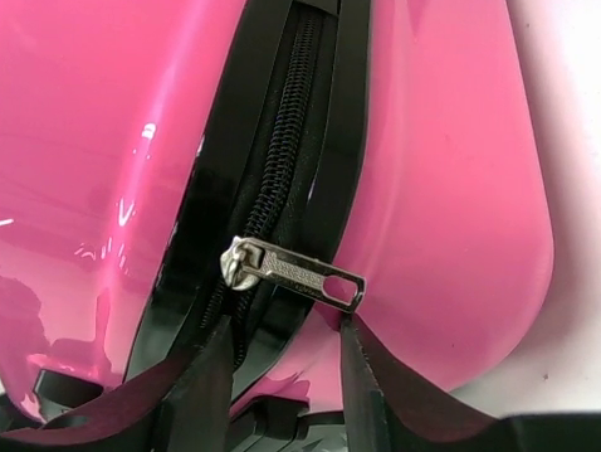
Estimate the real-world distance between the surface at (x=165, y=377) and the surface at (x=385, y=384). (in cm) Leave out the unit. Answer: 4.2
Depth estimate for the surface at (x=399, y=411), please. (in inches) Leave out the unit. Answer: 2.9
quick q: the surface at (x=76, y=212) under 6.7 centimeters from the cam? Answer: No.
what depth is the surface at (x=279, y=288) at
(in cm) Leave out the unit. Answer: 14.3
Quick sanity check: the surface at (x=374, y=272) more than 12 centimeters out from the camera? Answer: Yes.
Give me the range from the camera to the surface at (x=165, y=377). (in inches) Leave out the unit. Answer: 3.7
